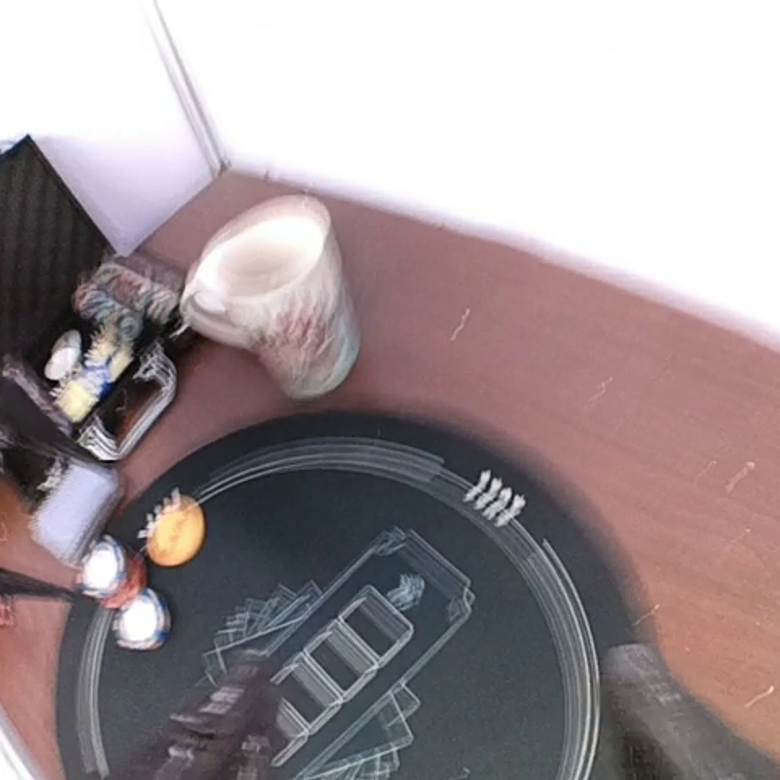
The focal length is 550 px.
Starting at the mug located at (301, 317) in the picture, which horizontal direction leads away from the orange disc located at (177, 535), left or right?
Right.

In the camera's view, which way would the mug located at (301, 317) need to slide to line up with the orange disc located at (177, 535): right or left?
Left.

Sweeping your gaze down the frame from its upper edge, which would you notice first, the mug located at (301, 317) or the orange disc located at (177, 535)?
The mug.

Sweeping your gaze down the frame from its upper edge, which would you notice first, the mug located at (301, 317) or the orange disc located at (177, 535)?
The mug.

